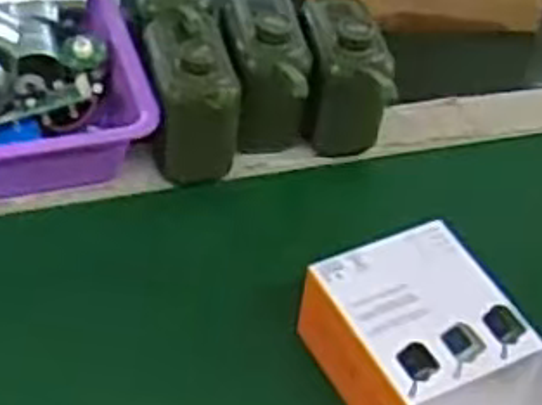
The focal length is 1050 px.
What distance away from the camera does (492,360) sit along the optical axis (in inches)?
22.97

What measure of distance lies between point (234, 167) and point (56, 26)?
6.25 inches

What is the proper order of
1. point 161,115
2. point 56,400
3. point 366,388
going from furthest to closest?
1. point 56,400
2. point 161,115
3. point 366,388

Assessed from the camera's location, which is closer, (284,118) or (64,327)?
(284,118)

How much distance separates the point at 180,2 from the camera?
0.74m

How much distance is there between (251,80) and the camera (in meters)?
0.71

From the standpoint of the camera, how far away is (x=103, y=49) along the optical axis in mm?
728

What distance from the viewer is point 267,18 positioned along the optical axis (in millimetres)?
719

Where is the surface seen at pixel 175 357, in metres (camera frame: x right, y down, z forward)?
(-0.086, 0.140, 0.948)

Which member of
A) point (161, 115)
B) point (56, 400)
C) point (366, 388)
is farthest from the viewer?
point (56, 400)

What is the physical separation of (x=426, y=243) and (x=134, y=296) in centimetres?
38.5

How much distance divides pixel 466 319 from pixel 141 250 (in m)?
0.42

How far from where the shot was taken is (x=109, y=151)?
2.280ft

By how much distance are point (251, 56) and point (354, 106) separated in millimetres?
87

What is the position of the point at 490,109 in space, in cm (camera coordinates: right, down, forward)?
(17.8, -7.5, 84.1)

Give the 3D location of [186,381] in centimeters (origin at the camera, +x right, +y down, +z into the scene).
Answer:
(-7.6, 16.1, 94.6)

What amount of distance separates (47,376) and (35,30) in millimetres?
338

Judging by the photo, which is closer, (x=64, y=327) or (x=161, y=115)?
(x=161, y=115)

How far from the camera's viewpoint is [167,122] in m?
0.69

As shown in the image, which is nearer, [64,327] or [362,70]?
[362,70]

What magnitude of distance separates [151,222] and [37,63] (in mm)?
249

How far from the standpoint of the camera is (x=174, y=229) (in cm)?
92.7

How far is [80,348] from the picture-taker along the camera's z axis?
36.73 inches
